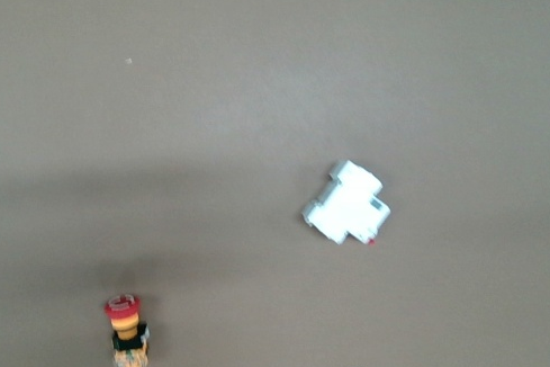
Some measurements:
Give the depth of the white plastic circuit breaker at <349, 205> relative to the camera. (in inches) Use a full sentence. The range from the camera to the white plastic circuit breaker at <349, 205> is 17.6 in.
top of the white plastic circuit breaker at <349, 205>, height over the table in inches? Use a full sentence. Measured up from the table, the highest point of the white plastic circuit breaker at <349, 205> is at 1.4 in.
